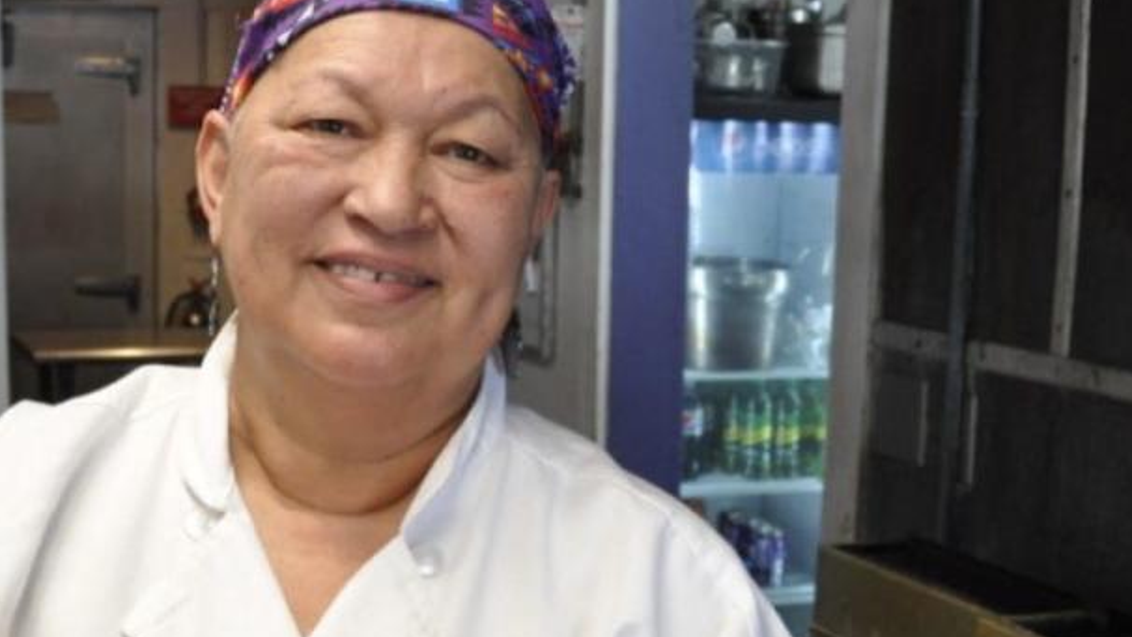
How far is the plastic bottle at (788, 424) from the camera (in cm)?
567.2
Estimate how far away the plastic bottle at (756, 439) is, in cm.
562.1
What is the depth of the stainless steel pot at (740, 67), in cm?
528.9
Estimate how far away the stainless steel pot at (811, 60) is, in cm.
532.8
